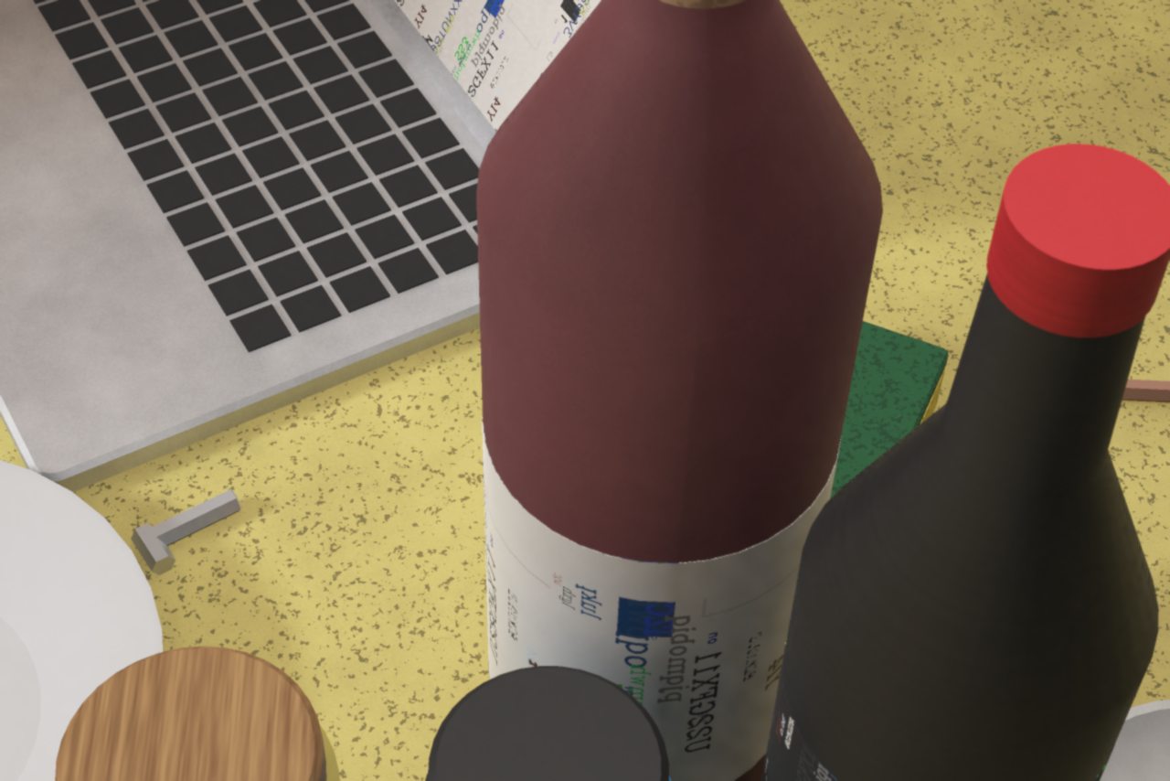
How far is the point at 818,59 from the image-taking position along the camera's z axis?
825mm

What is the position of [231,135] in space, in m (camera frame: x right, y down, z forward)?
(-0.133, -0.096, 0.772)

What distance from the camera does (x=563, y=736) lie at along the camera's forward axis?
48.4 cm

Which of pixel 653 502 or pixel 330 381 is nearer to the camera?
pixel 653 502

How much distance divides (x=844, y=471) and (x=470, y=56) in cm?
23.1

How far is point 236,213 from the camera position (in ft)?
2.443

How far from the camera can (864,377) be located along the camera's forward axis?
0.681 m

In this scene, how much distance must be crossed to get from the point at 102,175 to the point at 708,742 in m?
0.345

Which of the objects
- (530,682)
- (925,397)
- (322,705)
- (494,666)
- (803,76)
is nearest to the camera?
(803,76)

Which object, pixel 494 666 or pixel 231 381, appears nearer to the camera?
pixel 494 666

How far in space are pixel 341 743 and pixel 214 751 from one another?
0.386 feet

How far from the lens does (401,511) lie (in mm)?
677

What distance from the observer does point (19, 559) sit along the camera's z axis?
25.48 inches

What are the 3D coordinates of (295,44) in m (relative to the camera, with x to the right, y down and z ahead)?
(-0.113, -0.135, 0.804)

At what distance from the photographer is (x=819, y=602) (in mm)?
427

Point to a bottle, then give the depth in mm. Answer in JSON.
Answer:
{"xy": [994, 521], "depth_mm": 390}

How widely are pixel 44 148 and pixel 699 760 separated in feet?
1.209

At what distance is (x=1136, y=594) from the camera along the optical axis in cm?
41.5
